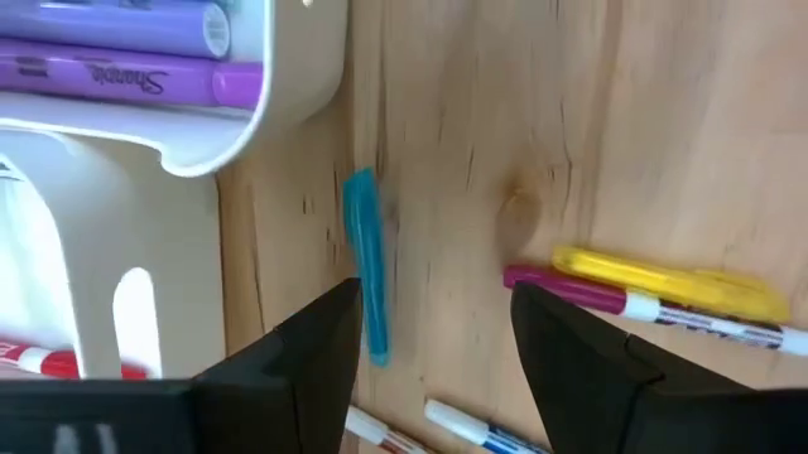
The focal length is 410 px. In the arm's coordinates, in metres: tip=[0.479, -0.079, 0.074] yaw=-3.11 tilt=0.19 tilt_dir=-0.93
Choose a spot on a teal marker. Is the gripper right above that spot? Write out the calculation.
Teal marker: pixel (366, 264)
Spot straight below the gripper: (448, 250)
Offset right in the picture: about -0.033 m
Offset up in the picture: about -0.005 m
Picture right, in the arm's axes = (cos(yaw), sin(yaw)) = (cos(-3.11), sin(-3.11)) = (-1.000, -0.032)
Picture up, in the arm's axes = (-sin(yaw), cos(yaw)) = (0.032, -1.000)
Move = offset right * picture right + offset up * picture up = -0.033 * (-1.000, -0.032) + (-0.005) * (0.032, -1.000) = (0.033, 0.006) m
New position = tip + move = (0.479, -0.079) + (0.033, 0.006) = (0.512, -0.073) m
Length of the move = sqrt(0.033^2 + 0.006^2) = 0.034 m
Lined up (within 0.02 m)? 0.034 >= 0.02, so no
